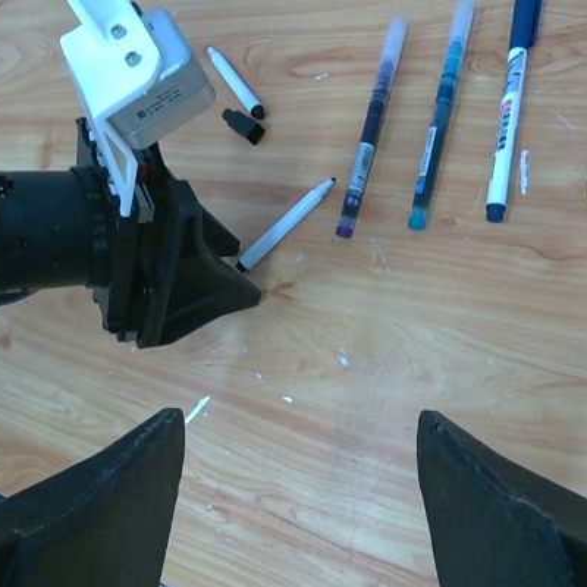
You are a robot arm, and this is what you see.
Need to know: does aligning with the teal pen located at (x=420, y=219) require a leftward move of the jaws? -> no
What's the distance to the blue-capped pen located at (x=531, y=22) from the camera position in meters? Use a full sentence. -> The blue-capped pen located at (x=531, y=22) sits 0.317 m from the camera.
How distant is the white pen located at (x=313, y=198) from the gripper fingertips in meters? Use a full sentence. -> Measured at the fingertips, my distance to the white pen located at (x=313, y=198) is 0.241 m.
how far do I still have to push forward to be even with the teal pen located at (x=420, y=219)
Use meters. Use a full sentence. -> The fingertips would draw even with the teal pen located at (x=420, y=219) after a forward move of 0.186 m.
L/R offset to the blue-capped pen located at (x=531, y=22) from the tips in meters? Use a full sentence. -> Centering the tool tip on the blue-capped pen located at (x=531, y=22) calls for a sideways translation of 0.134 m to the right.
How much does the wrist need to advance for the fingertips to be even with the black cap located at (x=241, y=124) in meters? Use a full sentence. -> The black cap located at (x=241, y=124) lies ahead of the gripper tips, along the gripper axis, by 0.289 m.
